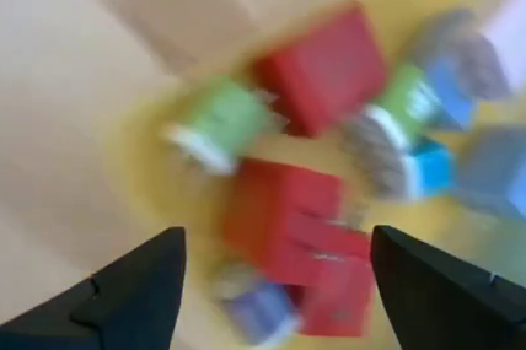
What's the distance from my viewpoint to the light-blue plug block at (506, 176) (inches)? 9.5 in
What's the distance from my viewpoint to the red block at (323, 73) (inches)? 7.1 in
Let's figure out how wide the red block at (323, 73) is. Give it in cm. 5.8 cm
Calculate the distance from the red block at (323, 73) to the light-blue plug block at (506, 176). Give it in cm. 14.4 cm
